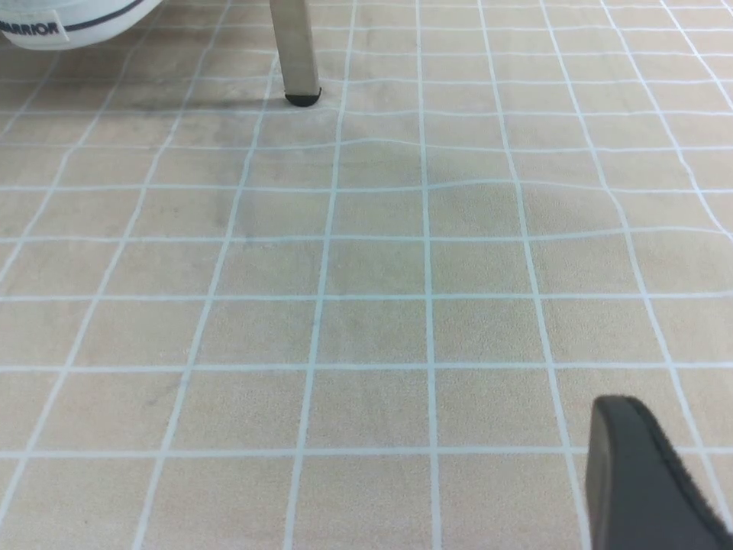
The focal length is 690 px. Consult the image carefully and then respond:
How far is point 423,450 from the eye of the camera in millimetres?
262

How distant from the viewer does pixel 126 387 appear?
0.291 m

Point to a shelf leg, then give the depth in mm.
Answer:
(294, 46), 421 mm

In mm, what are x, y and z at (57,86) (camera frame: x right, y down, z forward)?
(-212, -129, 492)

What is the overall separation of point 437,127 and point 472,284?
0.140 meters

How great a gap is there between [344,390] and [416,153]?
0.177 m

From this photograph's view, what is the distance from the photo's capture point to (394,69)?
485 millimetres

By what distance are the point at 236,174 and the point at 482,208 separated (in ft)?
0.465

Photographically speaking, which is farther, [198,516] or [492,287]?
[492,287]

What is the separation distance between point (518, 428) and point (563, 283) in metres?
0.086

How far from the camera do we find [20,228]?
1.219ft

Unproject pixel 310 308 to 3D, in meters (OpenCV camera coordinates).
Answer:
(-0.026, 0.015, 0.319)

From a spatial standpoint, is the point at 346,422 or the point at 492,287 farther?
the point at 492,287

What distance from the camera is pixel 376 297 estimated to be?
12.68 inches

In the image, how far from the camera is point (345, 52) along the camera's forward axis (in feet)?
1.662

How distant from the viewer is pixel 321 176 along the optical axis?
395 mm

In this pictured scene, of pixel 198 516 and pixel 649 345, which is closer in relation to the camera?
pixel 198 516

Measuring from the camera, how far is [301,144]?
420mm
